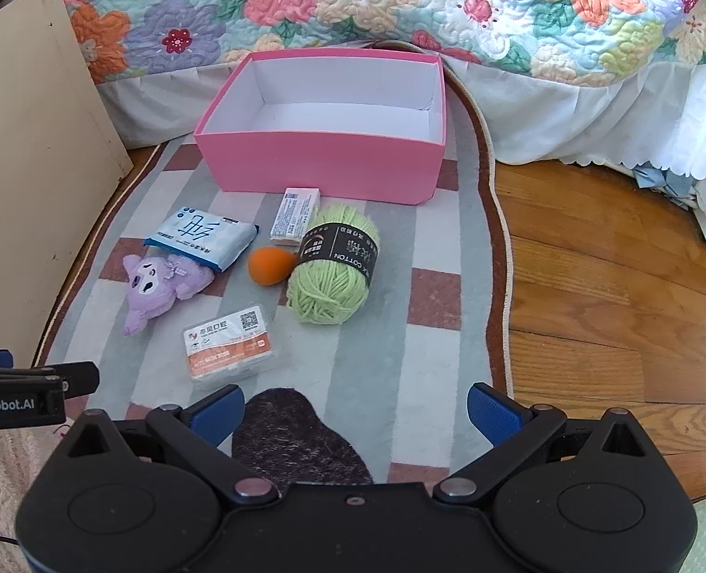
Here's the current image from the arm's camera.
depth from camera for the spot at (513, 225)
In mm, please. 415 mm.
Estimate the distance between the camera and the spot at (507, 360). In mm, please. 322 mm.
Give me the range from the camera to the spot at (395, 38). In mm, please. 409 mm.
